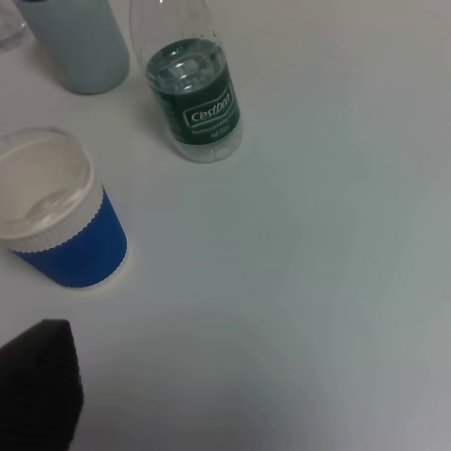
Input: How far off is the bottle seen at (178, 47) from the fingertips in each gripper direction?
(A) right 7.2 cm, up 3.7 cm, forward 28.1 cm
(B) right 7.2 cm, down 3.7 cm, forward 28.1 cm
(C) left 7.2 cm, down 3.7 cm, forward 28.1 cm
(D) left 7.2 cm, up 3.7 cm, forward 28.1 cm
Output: D
